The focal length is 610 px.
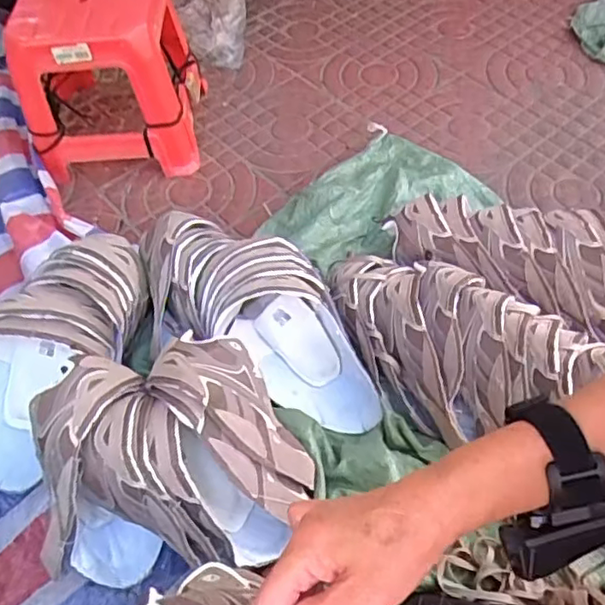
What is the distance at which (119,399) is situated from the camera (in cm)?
71.6

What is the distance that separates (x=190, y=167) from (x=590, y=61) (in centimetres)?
86.2

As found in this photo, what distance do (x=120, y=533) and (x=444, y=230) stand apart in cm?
58.1

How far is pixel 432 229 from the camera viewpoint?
0.870 metres

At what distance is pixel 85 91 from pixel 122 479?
33.80 inches

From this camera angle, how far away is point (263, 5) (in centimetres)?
134.7

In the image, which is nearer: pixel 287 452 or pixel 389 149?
pixel 287 452

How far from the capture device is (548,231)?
841 mm

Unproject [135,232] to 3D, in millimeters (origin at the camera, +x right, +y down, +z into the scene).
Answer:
(-288, -122, 1065)

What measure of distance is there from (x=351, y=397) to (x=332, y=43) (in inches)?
32.80

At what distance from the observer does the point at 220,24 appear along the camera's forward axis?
1.222m

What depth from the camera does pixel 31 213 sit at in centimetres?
103.6

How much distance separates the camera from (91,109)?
1212 mm

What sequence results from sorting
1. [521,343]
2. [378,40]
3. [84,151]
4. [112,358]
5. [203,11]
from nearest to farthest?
[521,343] → [112,358] → [84,151] → [203,11] → [378,40]

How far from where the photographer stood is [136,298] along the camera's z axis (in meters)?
0.842

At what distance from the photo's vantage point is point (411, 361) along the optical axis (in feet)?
2.569

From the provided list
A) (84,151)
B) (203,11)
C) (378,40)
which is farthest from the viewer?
(378,40)

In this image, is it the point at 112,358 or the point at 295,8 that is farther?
the point at 295,8

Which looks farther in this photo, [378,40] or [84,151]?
[378,40]

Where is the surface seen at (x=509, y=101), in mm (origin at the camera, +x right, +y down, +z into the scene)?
(414, -402, 1206)

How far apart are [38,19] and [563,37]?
1.054 metres

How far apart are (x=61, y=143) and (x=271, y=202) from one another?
1.219ft

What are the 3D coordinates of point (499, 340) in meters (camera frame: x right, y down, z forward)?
(0.240, 0.046, 0.744)
